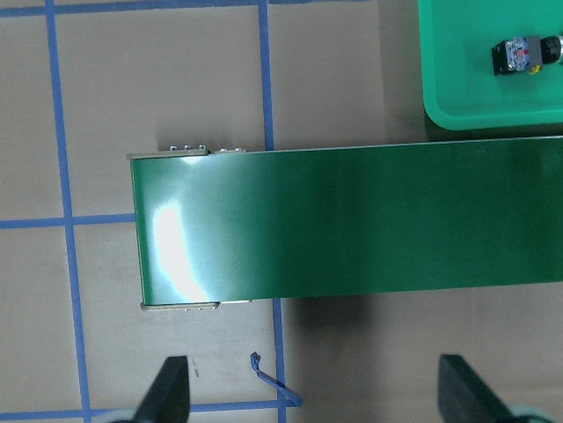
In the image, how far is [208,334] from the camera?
0.49 m

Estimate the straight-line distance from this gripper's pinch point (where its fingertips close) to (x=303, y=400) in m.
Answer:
0.38

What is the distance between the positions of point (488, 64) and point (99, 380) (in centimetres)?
59.1

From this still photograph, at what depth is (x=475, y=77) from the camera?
464mm

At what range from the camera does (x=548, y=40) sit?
434mm

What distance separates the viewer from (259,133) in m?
0.47

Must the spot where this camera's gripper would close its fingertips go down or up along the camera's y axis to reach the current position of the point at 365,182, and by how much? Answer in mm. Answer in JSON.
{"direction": "up", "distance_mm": 86}

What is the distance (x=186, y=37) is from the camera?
45.9cm

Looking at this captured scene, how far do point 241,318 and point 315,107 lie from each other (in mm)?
263

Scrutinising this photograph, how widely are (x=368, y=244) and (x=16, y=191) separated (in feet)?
1.33

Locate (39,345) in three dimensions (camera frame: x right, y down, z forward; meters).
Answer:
(-0.297, 0.161, 0.489)

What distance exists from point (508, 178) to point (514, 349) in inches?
8.97

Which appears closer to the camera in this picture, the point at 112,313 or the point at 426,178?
the point at 426,178

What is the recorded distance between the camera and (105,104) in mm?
464

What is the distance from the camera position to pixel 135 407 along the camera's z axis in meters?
0.50

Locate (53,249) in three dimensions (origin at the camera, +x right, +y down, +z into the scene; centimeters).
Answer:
(-27.3, 4.6, 47.8)

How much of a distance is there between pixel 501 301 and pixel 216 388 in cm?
36.1

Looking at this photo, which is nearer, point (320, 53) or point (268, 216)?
point (268, 216)

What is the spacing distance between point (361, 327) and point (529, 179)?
24.4 cm

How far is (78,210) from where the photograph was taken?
0.47 metres

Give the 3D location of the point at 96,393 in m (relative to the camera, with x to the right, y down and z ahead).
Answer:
(-0.231, 0.222, 0.495)

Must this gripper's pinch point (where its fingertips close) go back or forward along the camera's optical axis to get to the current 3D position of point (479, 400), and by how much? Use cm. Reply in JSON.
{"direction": "back", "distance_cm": 4.6}

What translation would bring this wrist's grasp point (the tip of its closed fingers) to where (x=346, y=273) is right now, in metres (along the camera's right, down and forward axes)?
(0.050, 0.004, 0.250)

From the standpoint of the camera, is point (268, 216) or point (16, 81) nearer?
point (268, 216)

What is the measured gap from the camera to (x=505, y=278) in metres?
0.41
